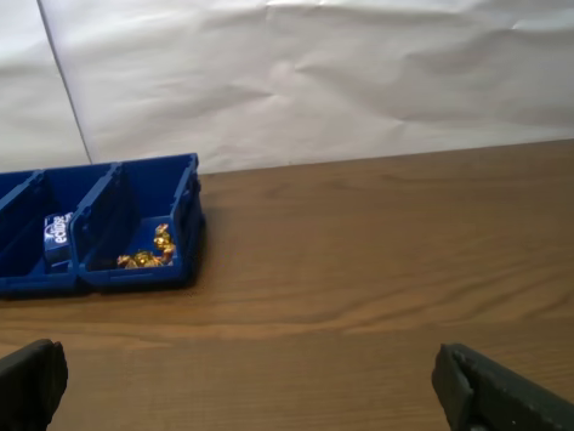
Straight-line range from the fingertips to the blue plastic tray at 128,196: 16.1 in.
